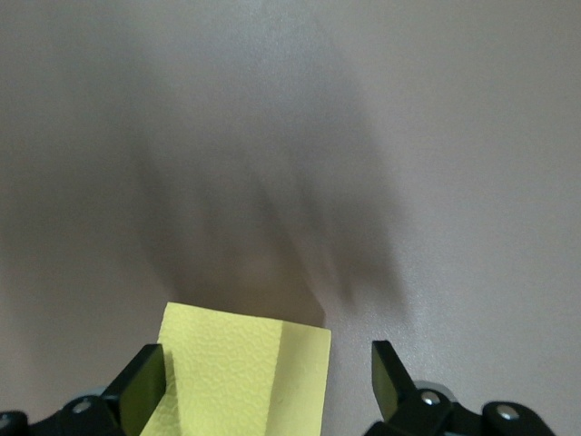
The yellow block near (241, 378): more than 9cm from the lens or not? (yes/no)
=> yes
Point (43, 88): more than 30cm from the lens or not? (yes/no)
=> no
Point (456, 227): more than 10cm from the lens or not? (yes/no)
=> yes
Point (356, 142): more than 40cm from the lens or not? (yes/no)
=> no
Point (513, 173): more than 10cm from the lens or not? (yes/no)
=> yes
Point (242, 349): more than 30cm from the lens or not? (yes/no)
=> no
